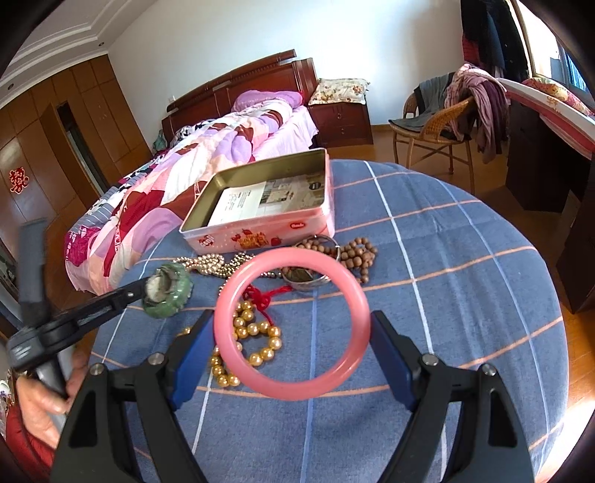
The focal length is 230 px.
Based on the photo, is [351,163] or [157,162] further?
[157,162]

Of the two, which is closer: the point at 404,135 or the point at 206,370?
the point at 206,370

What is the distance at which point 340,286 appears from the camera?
12.0 cm

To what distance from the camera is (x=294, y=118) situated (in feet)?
5.097

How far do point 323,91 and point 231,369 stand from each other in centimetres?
220.6

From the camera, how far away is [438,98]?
2.841 ft

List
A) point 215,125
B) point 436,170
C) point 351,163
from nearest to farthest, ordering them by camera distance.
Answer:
1. point 351,163
2. point 436,170
3. point 215,125

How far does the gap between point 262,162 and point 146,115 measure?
3529 mm

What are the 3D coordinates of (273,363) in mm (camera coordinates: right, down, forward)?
(-14, 92, 174)

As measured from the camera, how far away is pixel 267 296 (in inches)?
8.48

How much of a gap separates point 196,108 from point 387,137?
2164 millimetres

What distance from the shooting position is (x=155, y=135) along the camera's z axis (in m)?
2.688

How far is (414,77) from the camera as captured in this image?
4.882 ft

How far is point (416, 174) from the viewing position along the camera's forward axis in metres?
0.284

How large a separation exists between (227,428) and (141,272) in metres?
0.288

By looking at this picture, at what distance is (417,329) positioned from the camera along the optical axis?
15.3cm

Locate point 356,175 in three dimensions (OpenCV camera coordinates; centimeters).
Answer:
(10.1, -11.9, 32.5)

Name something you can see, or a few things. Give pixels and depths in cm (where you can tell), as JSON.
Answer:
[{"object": "blue checked cloth", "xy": [446, 297], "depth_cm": 16.0}, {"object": "pink bangle", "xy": [292, 328]}, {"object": "pink quilt", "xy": [208, 148], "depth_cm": 88.1}, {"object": "open pink tin box", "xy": [260, 230], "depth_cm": 25.9}, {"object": "dark desk", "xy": [539, 148]}]
